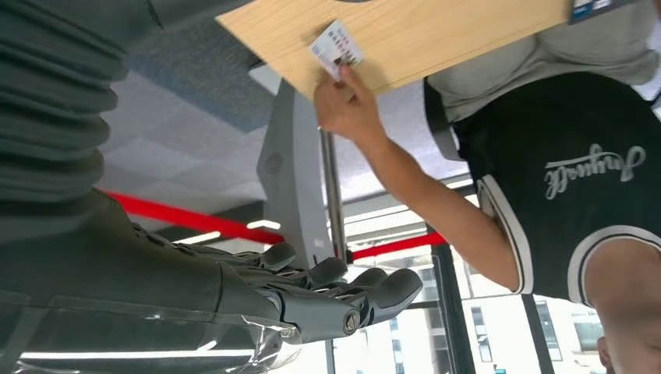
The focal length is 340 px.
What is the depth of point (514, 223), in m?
0.608
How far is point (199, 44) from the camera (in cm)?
143.2
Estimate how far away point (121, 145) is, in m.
2.218
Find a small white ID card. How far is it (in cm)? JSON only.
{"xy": [337, 47], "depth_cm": 47.3}
